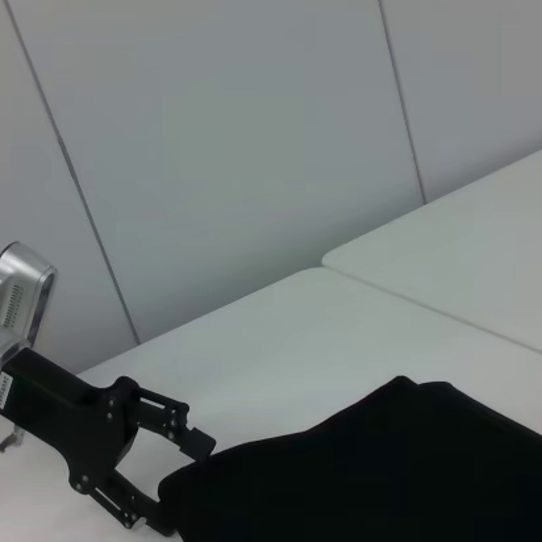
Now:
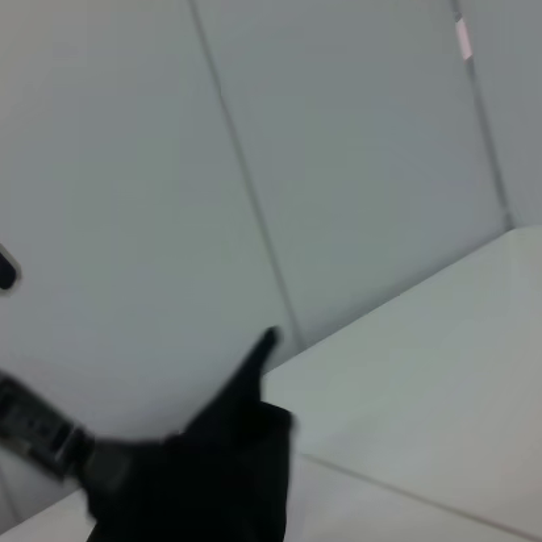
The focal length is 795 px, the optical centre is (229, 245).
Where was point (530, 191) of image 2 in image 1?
out of view
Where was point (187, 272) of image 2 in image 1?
[310, 116]
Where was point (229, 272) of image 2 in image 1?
[353, 119]
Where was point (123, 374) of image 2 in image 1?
[239, 214]
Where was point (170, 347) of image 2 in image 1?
[287, 192]
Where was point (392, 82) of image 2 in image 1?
out of view
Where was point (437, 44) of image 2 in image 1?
out of view
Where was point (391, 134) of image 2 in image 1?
out of view
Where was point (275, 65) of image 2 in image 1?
out of view
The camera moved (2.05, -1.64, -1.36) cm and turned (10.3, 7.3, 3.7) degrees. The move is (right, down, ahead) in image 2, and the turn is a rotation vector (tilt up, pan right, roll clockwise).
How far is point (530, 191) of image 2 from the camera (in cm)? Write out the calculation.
Match in image 1: out of view, so can't triangulate
Depth by eye ≈ 114.0 cm
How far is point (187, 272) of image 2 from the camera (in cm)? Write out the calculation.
Match in image 1: (310, 116)
Lens distortion: small
With the camera's turn undone = (310, 116) rotated by (-10.3, -7.3, -3.7) degrees = (204, 259)
Disparity in x = 204 - 187 = 17 px
Pixels from centre = 204 - 229 = -25 px
Depth = (focal length * move right - pixels from centre * move ahead) / disparity = (795 * 2.05 - (-25) * (-1.36)) / 17 = (1629.75 - 34) / 17 = 1595.75 / 17 = 93.9 cm
